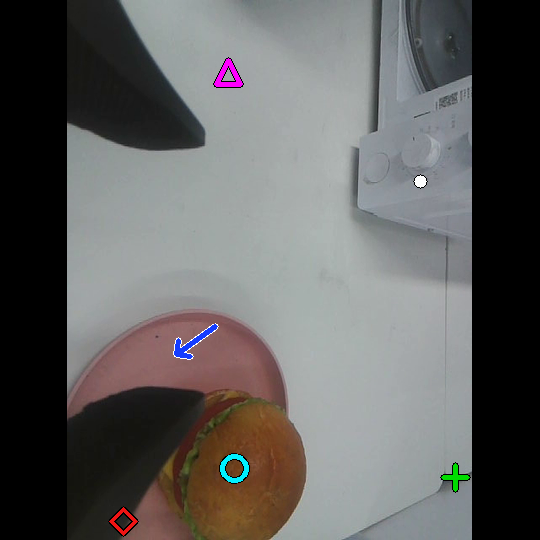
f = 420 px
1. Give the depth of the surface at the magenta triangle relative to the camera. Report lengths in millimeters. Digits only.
425
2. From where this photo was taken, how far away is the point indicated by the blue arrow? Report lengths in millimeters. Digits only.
376
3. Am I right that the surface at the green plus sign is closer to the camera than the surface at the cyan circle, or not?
no
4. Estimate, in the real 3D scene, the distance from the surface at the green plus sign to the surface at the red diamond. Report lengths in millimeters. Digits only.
752
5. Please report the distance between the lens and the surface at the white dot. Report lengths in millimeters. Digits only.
460
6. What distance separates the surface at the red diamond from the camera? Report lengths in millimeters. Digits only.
79
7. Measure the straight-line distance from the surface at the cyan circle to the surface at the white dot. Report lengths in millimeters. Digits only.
339
